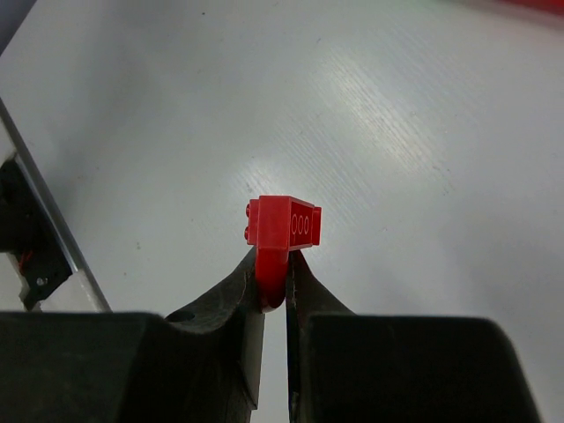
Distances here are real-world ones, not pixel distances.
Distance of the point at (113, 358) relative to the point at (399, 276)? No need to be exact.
0.29m
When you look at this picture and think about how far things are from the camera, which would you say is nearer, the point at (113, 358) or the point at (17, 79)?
the point at (113, 358)
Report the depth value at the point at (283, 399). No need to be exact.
0.06m
